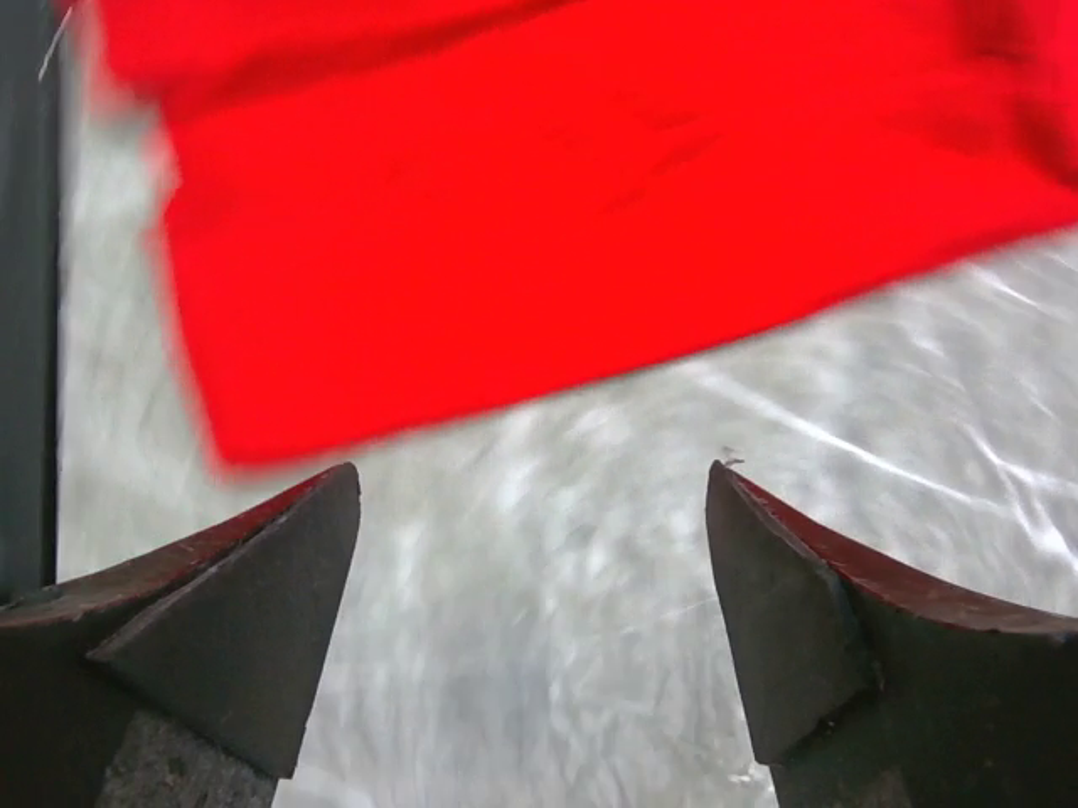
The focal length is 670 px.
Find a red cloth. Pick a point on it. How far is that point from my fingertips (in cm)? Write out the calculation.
Where the fingertips would meet: pixel (528, 483), depth ≈ 14.9 cm
Red cloth: pixel (447, 209), depth ≈ 26.1 cm
Ahead = object depth − fingertip depth = 26.1 − 14.9 = 11.2 cm
Right of the fingertips ≈ -3.6 cm
Down from the fingertips ≈ -9.4 cm
Total distance = √(ahead² + right² + down²) = √(11.2² + (-3.6)² + (-9.4)²) = 15.1 cm
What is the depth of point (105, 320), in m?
0.245
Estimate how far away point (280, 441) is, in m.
0.252
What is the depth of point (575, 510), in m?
0.276
